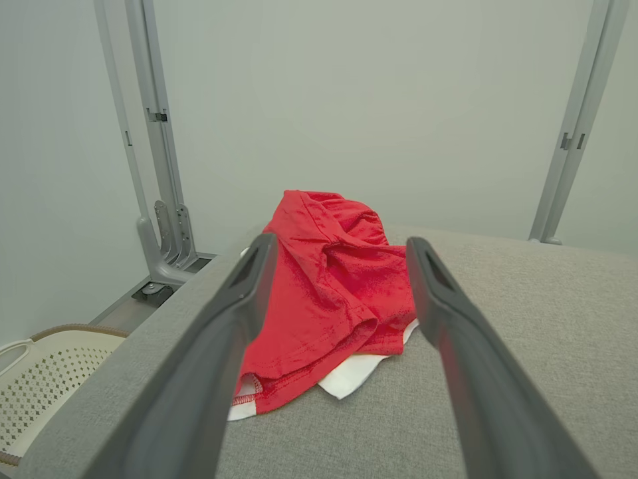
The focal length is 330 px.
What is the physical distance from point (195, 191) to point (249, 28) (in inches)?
16.60

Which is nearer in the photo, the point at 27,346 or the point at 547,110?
the point at 27,346

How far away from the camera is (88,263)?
67.3 centimetres

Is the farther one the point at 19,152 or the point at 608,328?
the point at 19,152

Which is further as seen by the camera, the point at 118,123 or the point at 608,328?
the point at 118,123

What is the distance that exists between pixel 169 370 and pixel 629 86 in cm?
89.7

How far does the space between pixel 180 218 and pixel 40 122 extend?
1.354ft

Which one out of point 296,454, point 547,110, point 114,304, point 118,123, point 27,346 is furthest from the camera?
point 114,304

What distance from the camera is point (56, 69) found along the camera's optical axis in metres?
0.548

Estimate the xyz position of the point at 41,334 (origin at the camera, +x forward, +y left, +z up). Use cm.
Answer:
(58.3, 49.7, -17.1)

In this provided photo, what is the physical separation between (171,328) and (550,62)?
2.598 ft

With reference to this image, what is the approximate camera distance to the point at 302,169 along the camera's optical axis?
79.0cm

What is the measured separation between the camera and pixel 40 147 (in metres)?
0.547

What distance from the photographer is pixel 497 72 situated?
62.1 cm

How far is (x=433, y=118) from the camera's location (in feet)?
2.234

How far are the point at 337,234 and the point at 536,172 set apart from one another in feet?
2.014

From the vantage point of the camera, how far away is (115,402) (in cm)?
26.4

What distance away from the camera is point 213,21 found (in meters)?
0.686

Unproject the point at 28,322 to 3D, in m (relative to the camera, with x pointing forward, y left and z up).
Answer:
(0.572, 0.512, -0.146)

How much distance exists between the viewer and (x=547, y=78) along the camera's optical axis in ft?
1.988

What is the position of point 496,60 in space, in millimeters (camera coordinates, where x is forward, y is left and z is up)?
(613, -353, 358)

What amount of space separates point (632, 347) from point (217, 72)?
2.755 feet

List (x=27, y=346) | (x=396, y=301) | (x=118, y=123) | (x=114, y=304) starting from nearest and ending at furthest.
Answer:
(x=396, y=301) < (x=27, y=346) < (x=118, y=123) < (x=114, y=304)
